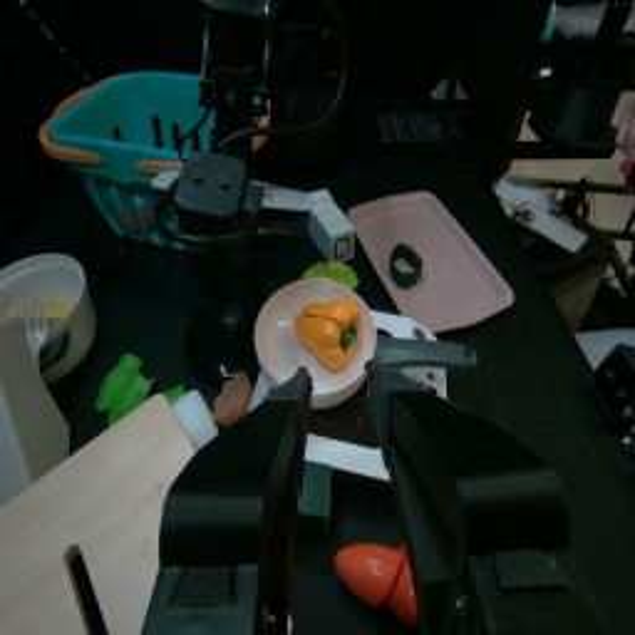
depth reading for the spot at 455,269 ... 50.6 centimeters.
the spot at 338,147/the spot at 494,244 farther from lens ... The spot at 338,147.
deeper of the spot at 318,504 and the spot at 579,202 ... The spot at 579,202.
